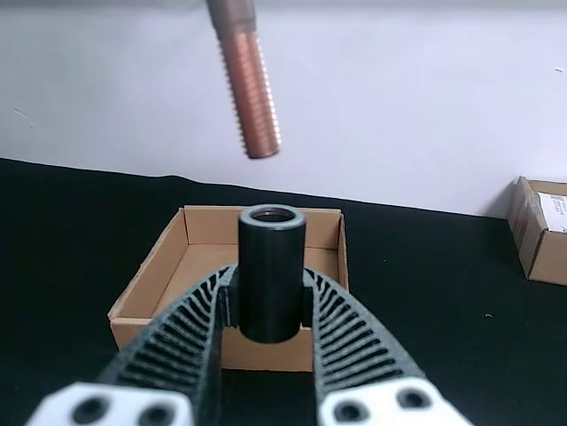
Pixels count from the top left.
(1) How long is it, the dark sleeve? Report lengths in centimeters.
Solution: 4.1cm
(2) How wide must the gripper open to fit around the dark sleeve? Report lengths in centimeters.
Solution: 1.8cm
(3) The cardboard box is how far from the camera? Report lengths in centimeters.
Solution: 38.6cm
